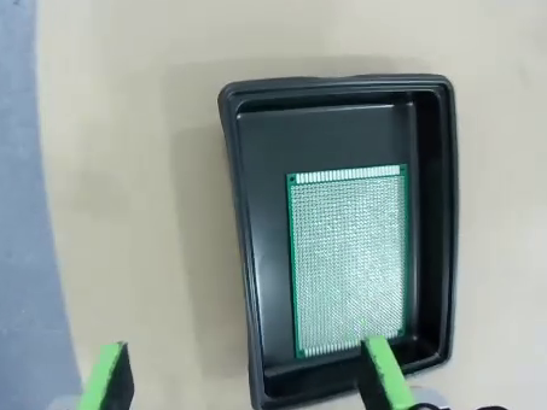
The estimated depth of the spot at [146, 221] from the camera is 0.233 m.
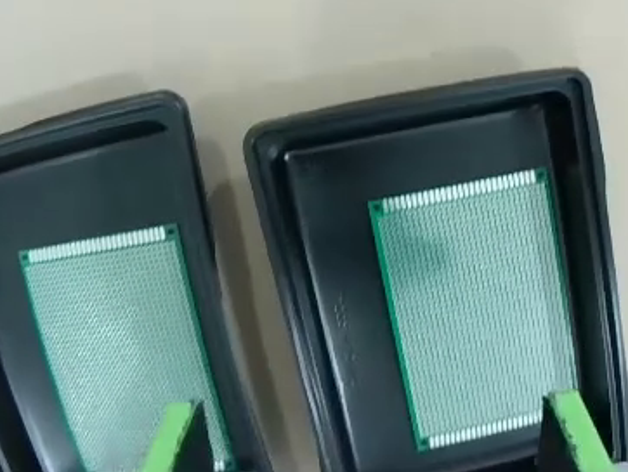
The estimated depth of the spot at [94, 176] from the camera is 0.260 m.
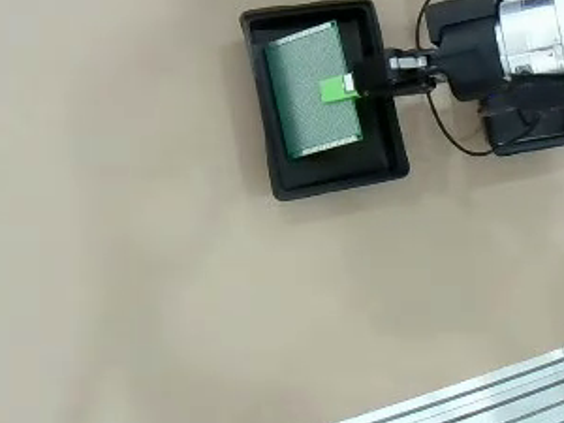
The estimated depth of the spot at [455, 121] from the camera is 0.708 m.
